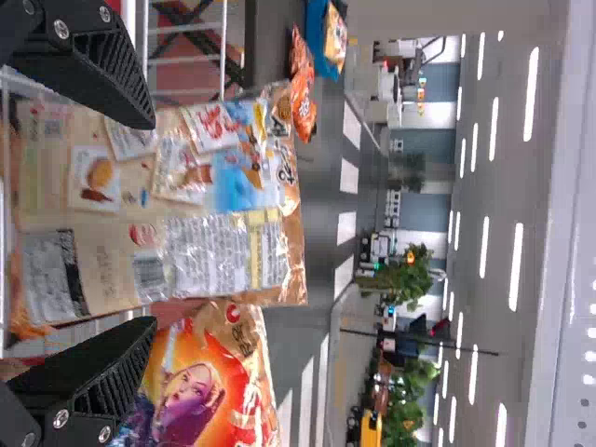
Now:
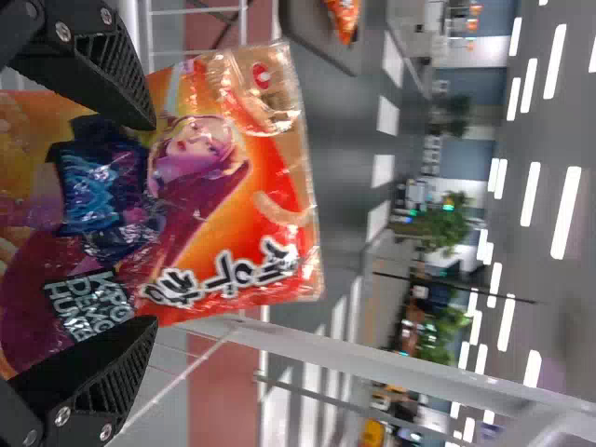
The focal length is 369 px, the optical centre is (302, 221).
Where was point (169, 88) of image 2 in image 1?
[167, 349]
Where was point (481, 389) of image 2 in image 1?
out of view
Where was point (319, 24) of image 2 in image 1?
hidden
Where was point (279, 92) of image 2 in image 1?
[246, 323]
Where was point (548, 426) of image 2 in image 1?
out of view
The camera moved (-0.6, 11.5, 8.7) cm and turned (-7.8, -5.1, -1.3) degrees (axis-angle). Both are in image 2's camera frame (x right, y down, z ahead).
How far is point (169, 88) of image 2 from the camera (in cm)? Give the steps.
Same point in image 1: (167, 349)
Lens distortion: small
With the camera's turn undone = (167, 349) rotated by (7.8, 5.1, 1.3) degrees = (205, 290)
Disparity in y = 290 - 88 = 202 px
Pixels from centre = 290 - 221 = 69 px
Depth = (focal length · move down - pixels from centre · move ahead) / disparity = (369 · 11.5 - 69 · 8.7) / 202 = (4243.5 - 600.3) / 202 = 3643.2 / 202 = 18.0 cm
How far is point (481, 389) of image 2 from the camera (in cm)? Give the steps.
Same point in image 1: out of view, so can't triangulate
Depth ≈ 21.7 cm
